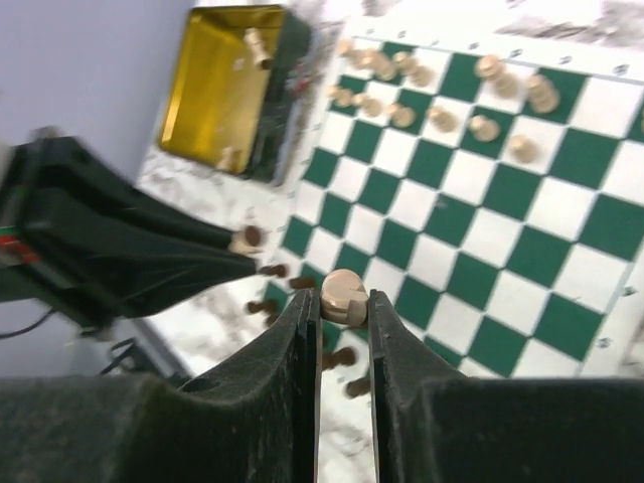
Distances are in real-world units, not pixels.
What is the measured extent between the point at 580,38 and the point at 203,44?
41.5 centimetres

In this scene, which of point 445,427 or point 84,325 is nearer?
point 445,427

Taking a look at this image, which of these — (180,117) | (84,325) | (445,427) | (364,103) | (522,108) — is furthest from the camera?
(180,117)

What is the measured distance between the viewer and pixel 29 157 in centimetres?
22.1

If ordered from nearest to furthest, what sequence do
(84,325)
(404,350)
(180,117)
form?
(404,350)
(84,325)
(180,117)

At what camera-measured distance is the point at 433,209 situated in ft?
1.16

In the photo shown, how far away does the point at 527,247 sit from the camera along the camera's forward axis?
0.30m

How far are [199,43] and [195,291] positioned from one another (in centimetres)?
37.0

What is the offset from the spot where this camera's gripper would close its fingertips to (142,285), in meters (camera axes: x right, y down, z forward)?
(-0.112, 0.006, 0.114)

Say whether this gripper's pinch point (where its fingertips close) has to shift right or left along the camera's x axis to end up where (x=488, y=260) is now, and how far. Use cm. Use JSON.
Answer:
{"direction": "right", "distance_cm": 11.8}

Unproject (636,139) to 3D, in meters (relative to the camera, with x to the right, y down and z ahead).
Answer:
(0.204, -0.066, 0.264)

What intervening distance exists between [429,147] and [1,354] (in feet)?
2.39

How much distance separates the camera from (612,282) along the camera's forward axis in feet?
0.88

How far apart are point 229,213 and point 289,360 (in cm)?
45.3

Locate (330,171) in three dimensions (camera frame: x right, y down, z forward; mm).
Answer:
(9, -68, 428)

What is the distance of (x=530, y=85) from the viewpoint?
27.5 centimetres

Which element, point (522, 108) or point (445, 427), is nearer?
point (445, 427)

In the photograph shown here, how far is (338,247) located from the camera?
41.5cm

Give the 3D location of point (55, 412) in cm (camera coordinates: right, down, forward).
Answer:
(-2.0, 1.3, 3.4)

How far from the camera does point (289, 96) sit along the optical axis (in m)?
0.44

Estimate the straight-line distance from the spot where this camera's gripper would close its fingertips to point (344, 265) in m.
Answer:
0.26

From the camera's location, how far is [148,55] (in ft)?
2.14

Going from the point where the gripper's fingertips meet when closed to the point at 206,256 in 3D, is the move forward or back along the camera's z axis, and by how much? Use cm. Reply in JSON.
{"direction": "forward", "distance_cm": 11.3}

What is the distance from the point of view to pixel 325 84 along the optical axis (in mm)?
443

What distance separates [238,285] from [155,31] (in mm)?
401

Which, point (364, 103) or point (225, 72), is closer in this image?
point (364, 103)

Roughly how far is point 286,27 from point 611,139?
296 millimetres
